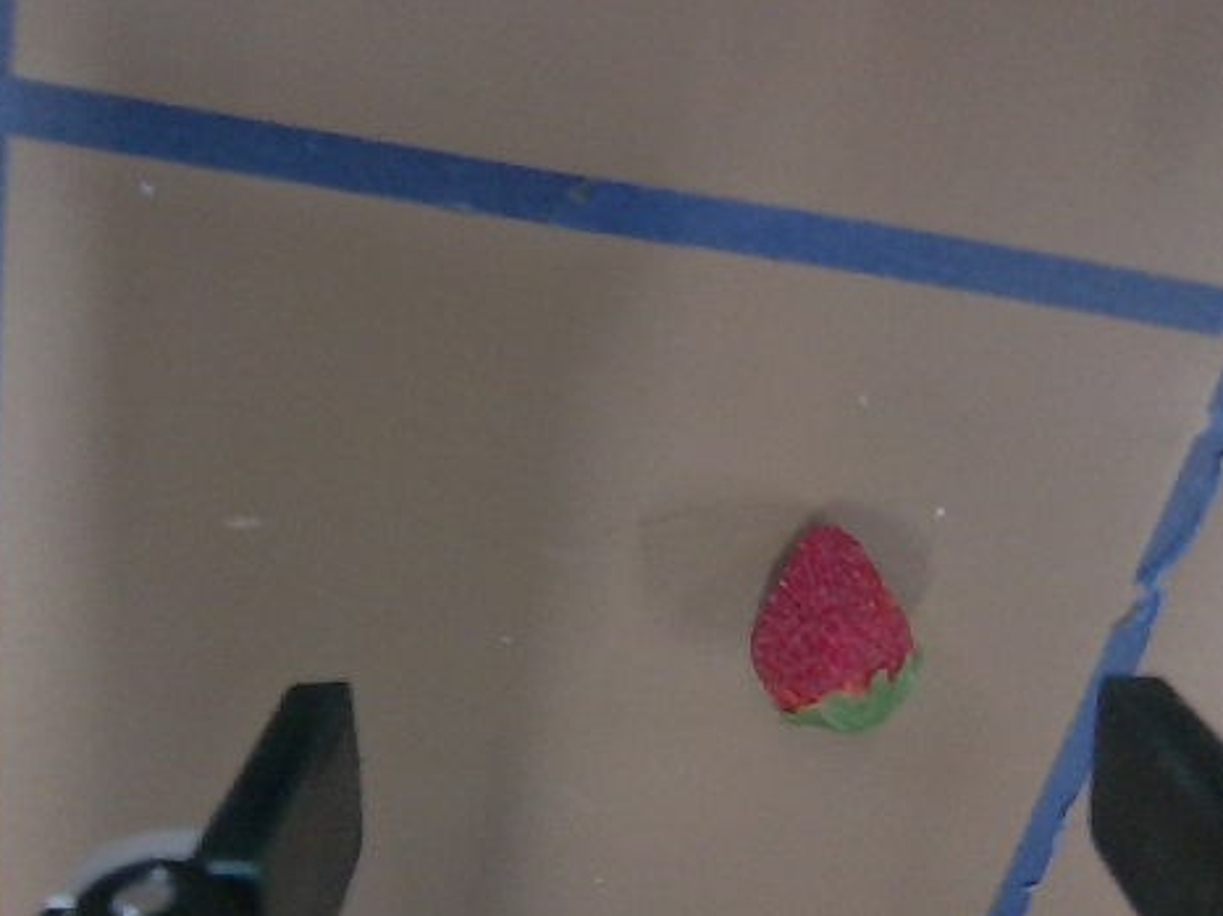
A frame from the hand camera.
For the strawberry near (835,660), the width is 3.0 centimetres.
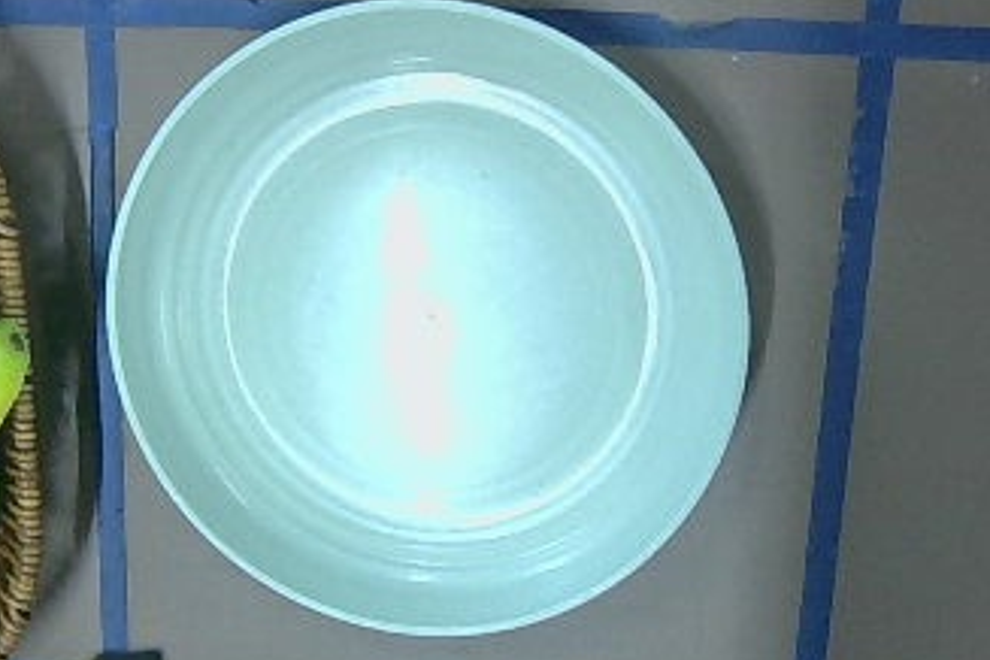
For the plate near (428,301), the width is 19.7 centimetres.
